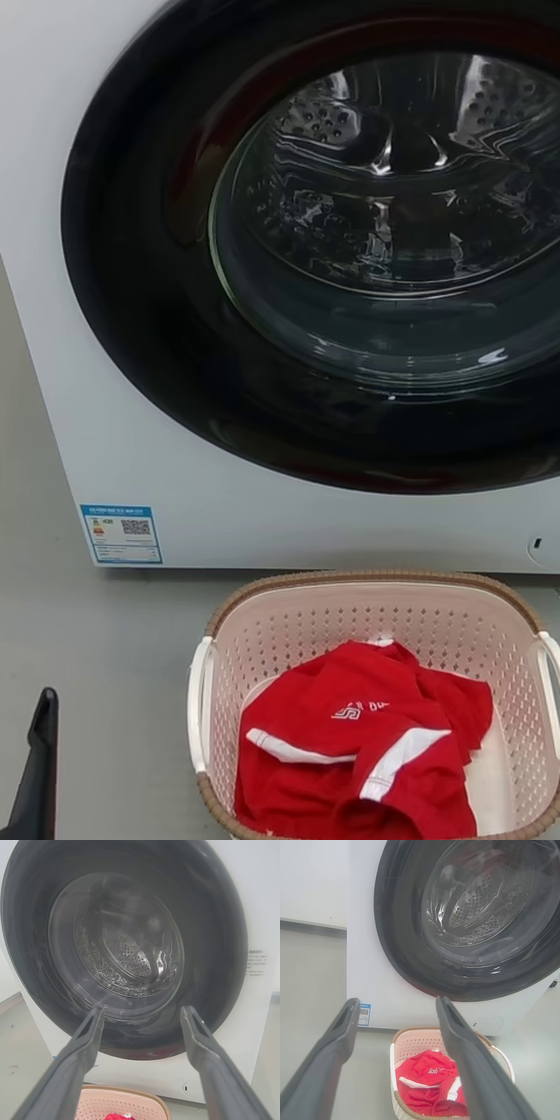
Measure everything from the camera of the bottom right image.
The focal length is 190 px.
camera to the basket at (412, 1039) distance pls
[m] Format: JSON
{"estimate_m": 0.556}
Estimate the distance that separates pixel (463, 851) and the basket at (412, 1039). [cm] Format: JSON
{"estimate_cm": 47.1}
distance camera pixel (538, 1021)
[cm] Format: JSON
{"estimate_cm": 95.0}
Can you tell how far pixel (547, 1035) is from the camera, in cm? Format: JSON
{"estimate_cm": 88.4}
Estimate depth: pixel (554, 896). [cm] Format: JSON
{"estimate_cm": 42.9}
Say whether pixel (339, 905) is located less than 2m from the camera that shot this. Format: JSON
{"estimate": true}
